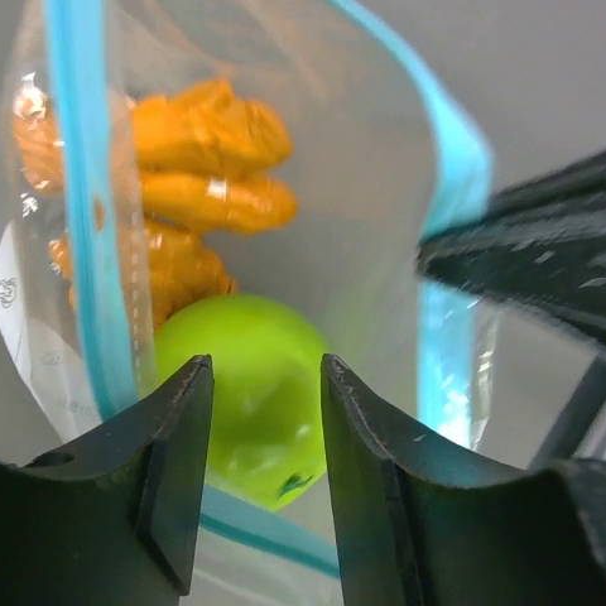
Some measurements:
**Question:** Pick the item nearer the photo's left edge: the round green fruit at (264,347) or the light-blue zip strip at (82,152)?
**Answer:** the light-blue zip strip

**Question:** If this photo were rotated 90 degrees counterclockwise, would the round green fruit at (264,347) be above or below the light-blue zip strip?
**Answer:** above

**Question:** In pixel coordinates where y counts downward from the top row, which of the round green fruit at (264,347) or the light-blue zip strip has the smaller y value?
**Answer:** the light-blue zip strip

